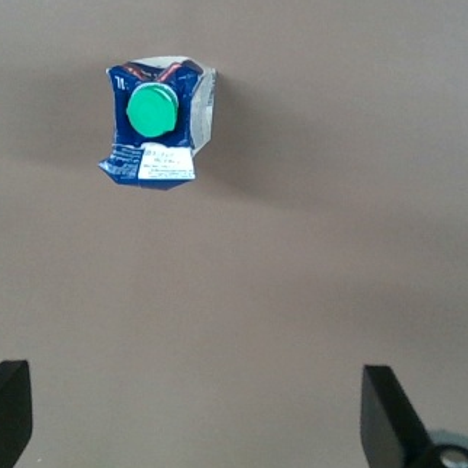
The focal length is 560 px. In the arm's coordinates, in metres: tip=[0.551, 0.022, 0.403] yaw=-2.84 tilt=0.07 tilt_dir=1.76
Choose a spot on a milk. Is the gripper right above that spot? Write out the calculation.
Milk: at (156, 119)
Going straight down, the gripper lands at: (227, 160)
Gap right in the picture ≈ -0.041 m
Gap up in the picture ≈ 0.058 m
Picture right, in the arm's axes = (cos(yaw), sin(yaw)) = (cos(-2.84), sin(-2.84)) = (-0.955, -0.297)
Picture up, in the arm's axes = (-sin(yaw), cos(yaw)) = (0.297, -0.955)
Move = gap right × picture right + gap up × picture up = -0.041 × (-0.955, -0.297) + 0.058 × (0.297, -0.955) = (0.056, -0.043) m
Target = tip + move = (0.551, 0.022) + (0.056, -0.043) = (0.607, -0.021) m
Distance to move = √(0.056² + (-0.043)²) = 0.071 m
Lined up (within 0.02 m)? 0.071 ≥ 0.02, so no
